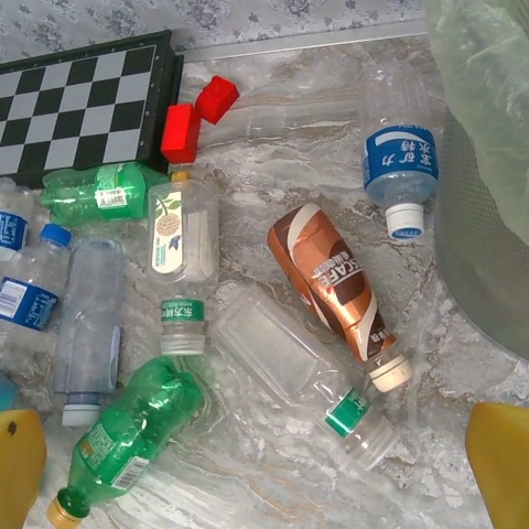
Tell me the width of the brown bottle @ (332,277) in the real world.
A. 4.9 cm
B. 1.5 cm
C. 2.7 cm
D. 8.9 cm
A.
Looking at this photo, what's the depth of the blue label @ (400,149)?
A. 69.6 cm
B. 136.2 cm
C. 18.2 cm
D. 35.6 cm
D.
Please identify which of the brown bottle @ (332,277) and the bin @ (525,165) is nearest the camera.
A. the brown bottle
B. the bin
B.
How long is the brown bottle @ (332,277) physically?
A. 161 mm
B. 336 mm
A.
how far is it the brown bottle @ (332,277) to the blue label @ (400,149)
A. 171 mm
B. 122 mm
B.
